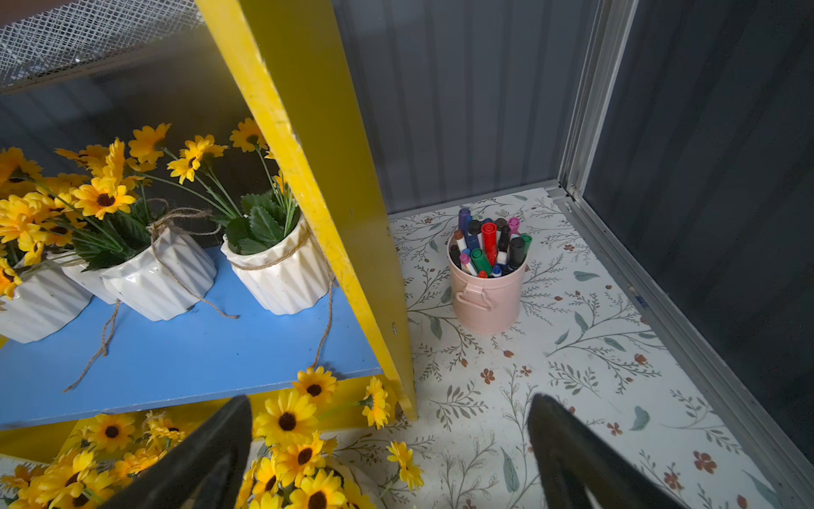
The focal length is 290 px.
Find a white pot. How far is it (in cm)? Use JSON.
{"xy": [140, 281], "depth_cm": 29.7}
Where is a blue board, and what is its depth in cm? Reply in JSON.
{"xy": [196, 357], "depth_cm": 29.5}
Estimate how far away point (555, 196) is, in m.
0.57
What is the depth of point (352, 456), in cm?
33.3
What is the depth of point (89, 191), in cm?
23.3
